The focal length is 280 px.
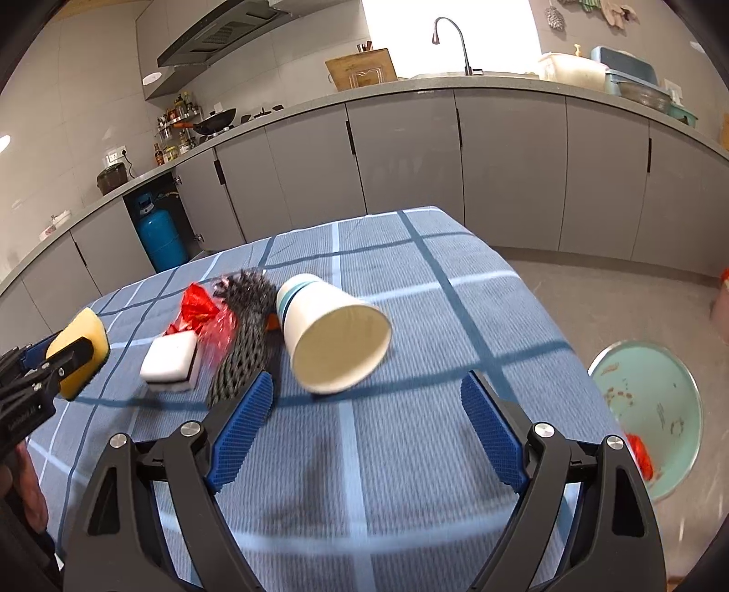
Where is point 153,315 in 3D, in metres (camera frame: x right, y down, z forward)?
(-0.312, 0.024, 0.328)

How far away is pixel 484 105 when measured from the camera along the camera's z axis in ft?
2.454

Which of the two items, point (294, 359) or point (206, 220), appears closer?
point (294, 359)

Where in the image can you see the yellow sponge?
(89, 328)

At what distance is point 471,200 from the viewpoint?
100.0cm

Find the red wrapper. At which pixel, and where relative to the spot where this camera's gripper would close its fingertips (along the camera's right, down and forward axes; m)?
(200, 310), offset (-0.173, -0.025, 0.128)

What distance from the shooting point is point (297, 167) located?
115.6 cm

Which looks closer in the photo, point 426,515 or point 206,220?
point 426,515

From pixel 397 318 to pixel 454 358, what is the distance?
64mm

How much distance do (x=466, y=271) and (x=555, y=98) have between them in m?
0.939

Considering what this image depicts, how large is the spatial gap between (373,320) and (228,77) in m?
2.271

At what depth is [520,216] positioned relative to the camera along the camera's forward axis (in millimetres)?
961

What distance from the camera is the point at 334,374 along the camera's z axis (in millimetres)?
190

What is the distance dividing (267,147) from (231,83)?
1.040m

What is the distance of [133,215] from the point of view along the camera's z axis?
1293 mm

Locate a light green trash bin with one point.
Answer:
[656, 410]

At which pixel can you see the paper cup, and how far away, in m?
(337, 337), 0.177 m

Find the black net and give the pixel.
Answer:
(241, 337)

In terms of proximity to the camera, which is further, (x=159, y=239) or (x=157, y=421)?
(x=159, y=239)

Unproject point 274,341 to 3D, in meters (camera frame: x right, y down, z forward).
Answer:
(-0.083, 0.038, 0.244)

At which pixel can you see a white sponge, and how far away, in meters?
[170, 359], 0.204 meters

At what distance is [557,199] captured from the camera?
33.47 inches

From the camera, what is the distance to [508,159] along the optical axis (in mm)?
841
